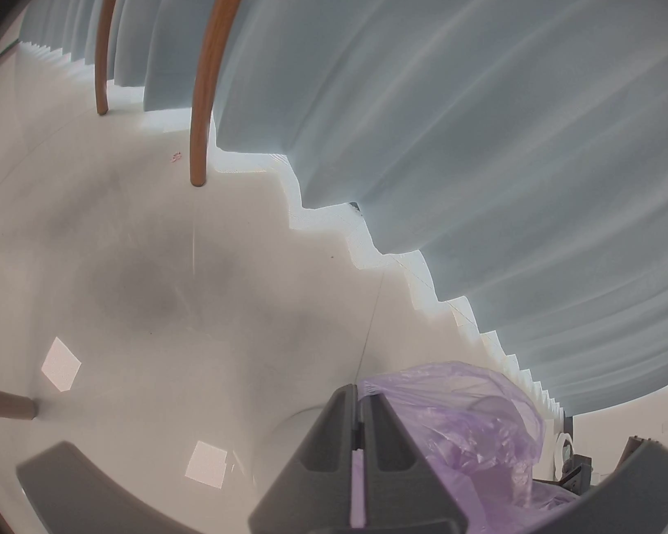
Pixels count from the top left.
Which of the spot at pixel (244, 372) and the spot at pixel (197, 226) is the camera farther from?
=> the spot at pixel (197, 226)
From the camera, how far is the spot at pixel (544, 225)?
=> 268 millimetres
Along the viewing direction, how far away is the spot at pixel (499, 109)?
=> 201 millimetres
Roughly how far is the spot at pixel (544, 225) from the spot at pixel (325, 362) in the actual scene?
=> 450 millimetres
Let me know the depth of the spot at pixel (251, 107).
=> 293 millimetres
